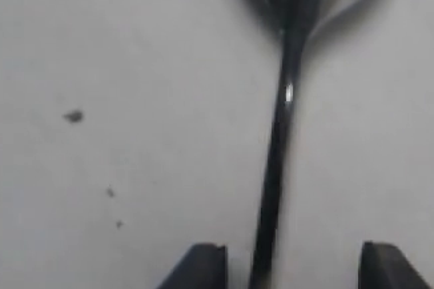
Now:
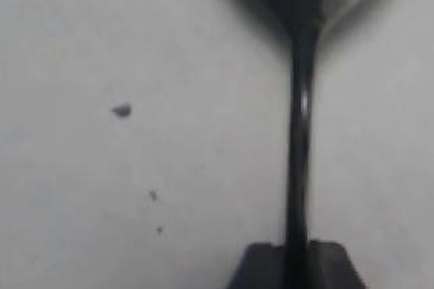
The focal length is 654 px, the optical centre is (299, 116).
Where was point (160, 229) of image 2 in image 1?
[119, 224]
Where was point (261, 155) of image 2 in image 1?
[207, 144]
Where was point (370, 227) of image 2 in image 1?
[317, 203]
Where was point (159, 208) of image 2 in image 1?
[115, 204]
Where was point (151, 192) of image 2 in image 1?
[106, 189]
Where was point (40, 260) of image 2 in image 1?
[7, 264]
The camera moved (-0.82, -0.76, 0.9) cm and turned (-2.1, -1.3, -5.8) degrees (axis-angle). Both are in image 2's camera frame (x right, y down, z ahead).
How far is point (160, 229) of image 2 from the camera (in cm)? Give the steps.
In image 1: (119, 224)
Lens distortion: small
With the camera's turn undone = (119, 224) rotated by (2.1, 1.3, 5.8) degrees = (127, 181)
Shift in y = 181 - 229 = -48 px
Pixels from centre = 181 - 116 = 65 px
Depth = (focal length * move down - pixels from centre * move ahead) / shift = (654 * (-0.76) - 65 * 0.9) / (-48) = (-497.04 - 58.5) / (-48) = -555.54 / (-48) = 11.6 cm
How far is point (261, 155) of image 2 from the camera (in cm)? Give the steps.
In image 1: (207, 144)
Lens distortion: small
With the camera's turn undone = (207, 144) rotated by (2.1, 1.3, 5.8) degrees = (221, 111)
Shift in y = 111 - 155 = -44 px
Pixels from centre = 111 - 116 = -5 px
Depth = (focal length * move down - pixels from centre * move ahead) / shift = (654 * (-0.76) - (-5) * 0.9) / (-44) = (-497.04 - (-4.5)) / (-44) = -492.54 / (-44) = 11.2 cm
